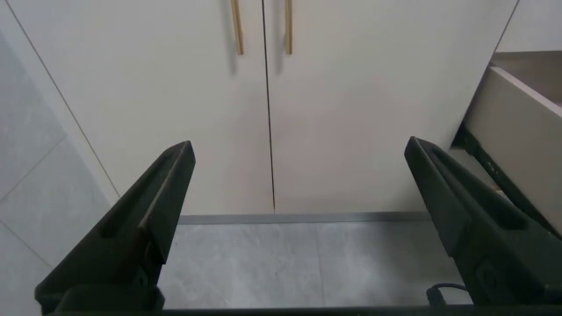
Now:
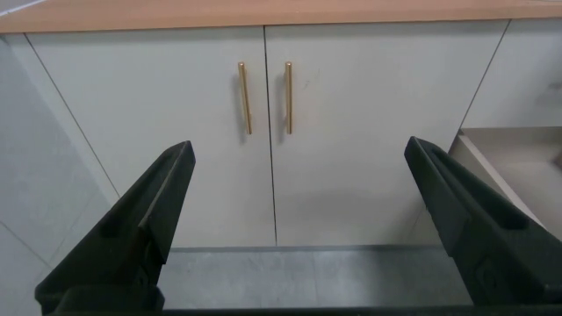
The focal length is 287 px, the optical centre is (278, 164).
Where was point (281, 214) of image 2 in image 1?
[280, 171]
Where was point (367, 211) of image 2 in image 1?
[379, 169]
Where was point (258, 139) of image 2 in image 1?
[252, 66]
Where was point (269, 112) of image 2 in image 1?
[264, 29]
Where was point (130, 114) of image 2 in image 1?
[97, 31]
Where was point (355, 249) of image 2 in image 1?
[362, 220]
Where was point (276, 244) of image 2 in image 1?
[274, 211]
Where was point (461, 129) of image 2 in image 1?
[494, 57]
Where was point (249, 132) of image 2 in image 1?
[241, 53]
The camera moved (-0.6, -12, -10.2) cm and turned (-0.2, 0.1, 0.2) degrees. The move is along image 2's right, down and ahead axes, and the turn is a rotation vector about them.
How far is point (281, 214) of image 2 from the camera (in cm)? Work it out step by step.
In image 1: (280, 171)
Lens distortion: small
With the camera's turn undone = (280, 171) rotated by (0.2, -0.1, -0.2) degrees = (280, 170)
Parallax in y = 170 − 214 = -44 px
Pixels from centre = 170 − 164 = 6 px
Depth = (focal length × move down − pixels from centre × move ahead) / parallax = (287 × (-12) − 6 × (-10.2)) / (-44) = (-3444 − (-61.2)) / (-44) = -3382.8 / (-44) = 76.9 cm
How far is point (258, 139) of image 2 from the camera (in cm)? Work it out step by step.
In image 1: (252, 66)
Lens distortion: small
With the camera's turn undone = (252, 66) rotated by (0.2, -0.1, -0.2) degrees = (251, 65)
Parallax in y = 65 − 139 = -74 px
Pixels from centre = 65 − 164 = -99 px
Depth = (focal length × move down − pixels from centre × move ahead) / parallax = (287 × (-12) − (-99) × (-10.2)) / (-74) = (-3444 − 1009.8) / (-74) = -4453.8 / (-74) = 60.2 cm
